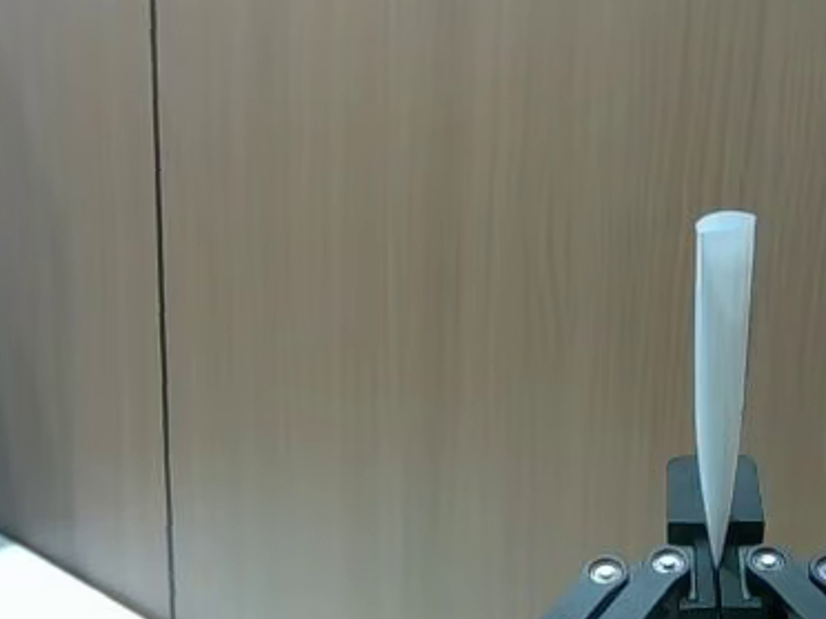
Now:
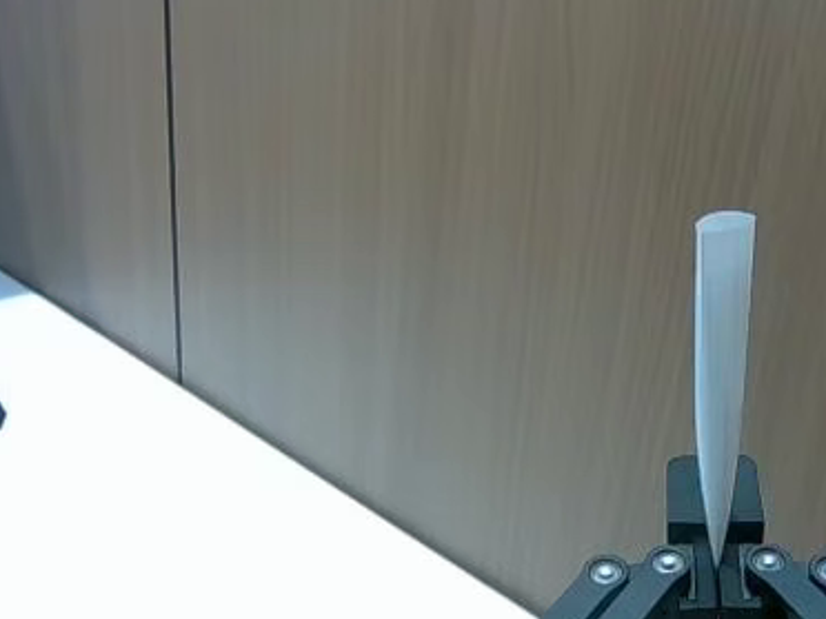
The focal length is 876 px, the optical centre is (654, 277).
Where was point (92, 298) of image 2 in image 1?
[79, 546]
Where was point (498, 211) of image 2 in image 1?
[490, 445]
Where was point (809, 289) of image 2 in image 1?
[794, 505]
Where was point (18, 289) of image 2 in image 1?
[2, 542]
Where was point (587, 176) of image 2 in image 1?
[573, 409]
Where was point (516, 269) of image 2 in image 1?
[511, 499]
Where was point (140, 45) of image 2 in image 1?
[132, 300]
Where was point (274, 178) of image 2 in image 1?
[267, 421]
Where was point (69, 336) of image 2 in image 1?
[56, 589]
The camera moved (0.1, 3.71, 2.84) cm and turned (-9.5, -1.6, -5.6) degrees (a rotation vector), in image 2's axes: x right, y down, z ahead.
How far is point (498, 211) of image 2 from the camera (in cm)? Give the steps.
Same point in image 1: (490, 445)
Lens distortion: small
Corrected for the turn = (490, 445) rotated by (9.5, 1.6, 5.6) degrees = (509, 282)
Shift in y = 282 - 211 = 71 px
Pixels from centre = 282 - 277 = 5 px
Depth = (focal length * move down - pixels from centre * move ahead) / shift = (876 * 3.71 - 5 * 2.84) / 71 = (3249.96 - 14.2) / 71 = 3235.76 / 71 = 45.6 cm
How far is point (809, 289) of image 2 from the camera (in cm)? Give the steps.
Same point in image 1: (794, 505)
Lens distortion: small
Corrected for the turn = (794, 505) rotated by (9.5, 1.6, 5.6) degrees = (799, 369)
Shift in y = 369 - 289 = 80 px
Pixels from centre = 369 - 277 = 92 px
Depth = (focal length * move down - pixels from centre * move ahead) / shift = (876 * 3.71 - 92 * 2.84) / 80 = (3249.96 - 261.28) / 80 = 2988.68 / 80 = 37.4 cm
